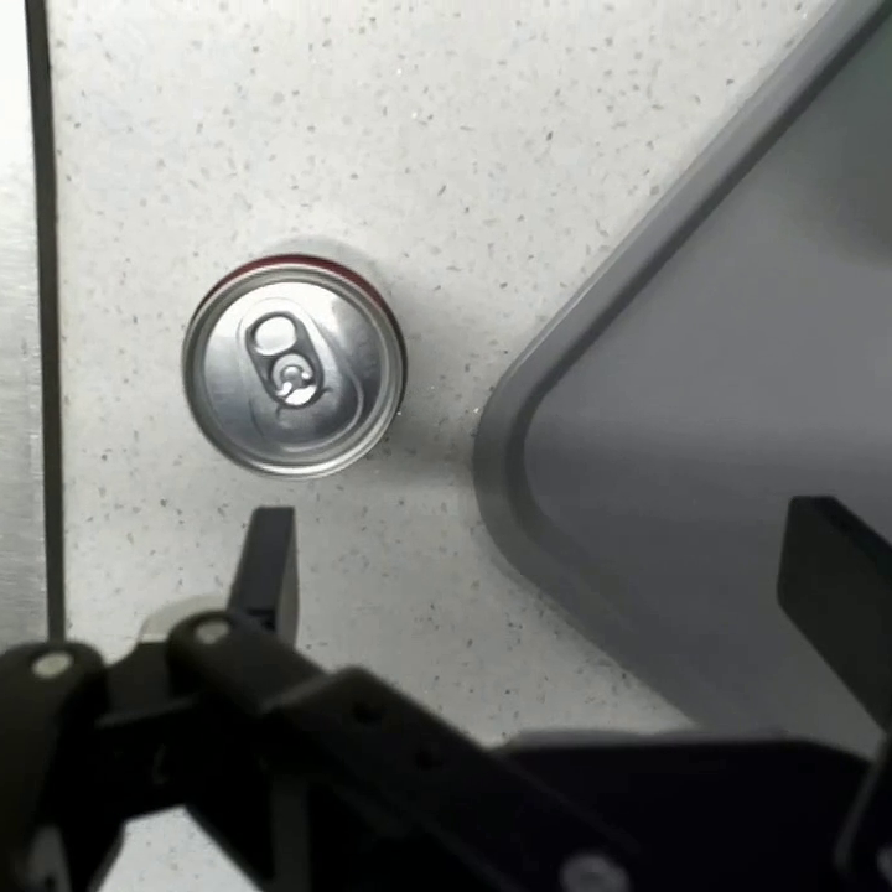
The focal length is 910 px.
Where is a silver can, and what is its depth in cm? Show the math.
Position in the image: (292, 332)
Edges: (294, 254), (294, 477)
Apparent span = 477 − 254 = 223 px
True span ≈ 5.4 cm
Depth = focal length × true span / apparent span = 910 × 5.4 / 223 = 22.0 cm
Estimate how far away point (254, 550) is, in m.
0.139
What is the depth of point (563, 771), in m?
0.094
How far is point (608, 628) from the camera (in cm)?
34.3
